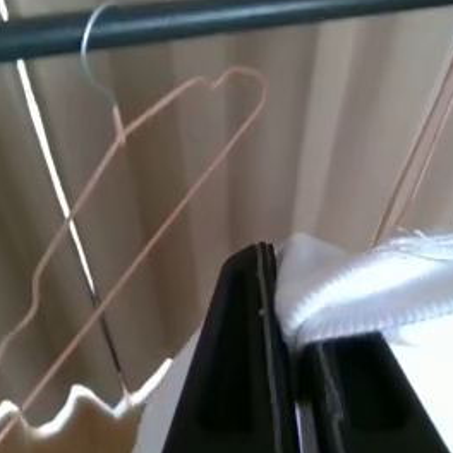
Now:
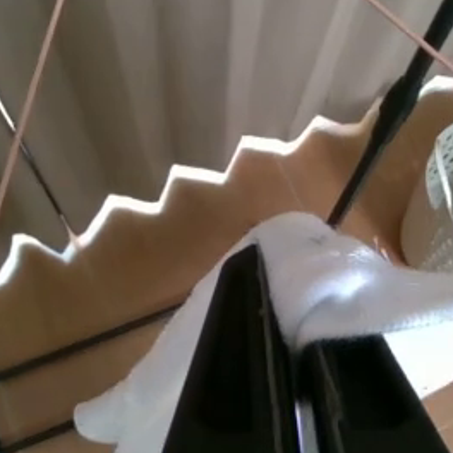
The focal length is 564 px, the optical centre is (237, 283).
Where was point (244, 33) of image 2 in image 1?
[301, 225]
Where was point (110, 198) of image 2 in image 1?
[166, 361]
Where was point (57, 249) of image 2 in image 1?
[110, 404]
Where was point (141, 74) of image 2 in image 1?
[209, 254]
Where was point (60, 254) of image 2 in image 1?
[112, 410]
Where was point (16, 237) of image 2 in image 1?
[74, 388]
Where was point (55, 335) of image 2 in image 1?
out of view
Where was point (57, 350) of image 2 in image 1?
out of view
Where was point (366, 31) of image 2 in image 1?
[408, 229]
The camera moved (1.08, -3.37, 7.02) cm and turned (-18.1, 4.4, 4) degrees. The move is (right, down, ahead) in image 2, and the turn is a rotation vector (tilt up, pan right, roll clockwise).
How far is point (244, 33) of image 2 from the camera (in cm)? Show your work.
Match in image 1: (301, 225)
Lens distortion: small
Without the rotation = (301, 225) rotated by (18.1, -4.4, -4) degrees = (250, 30)
Parallax in x = 250 − 244 = 6 px, too small to triangulate
Depth ≈ 101.1 cm
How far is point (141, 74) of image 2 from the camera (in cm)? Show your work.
Match in image 1: (209, 254)
Lens distortion: small
Without the rotation = (209, 254) rotated by (18.1, -4.4, -4) degrees = (153, 69)
Parallax in x = 153 − 141 = 12 px
Pixels from centre = 153 − 237 = -84 px
Depth = (focal length × move right − pixels from centre × move ahead) / parallax = (564 × 1.08 − (-84) × 7.02) / 12 = (609.12 − (-589.68)) / 12 = 1198.8 / 12 = 99.9 cm
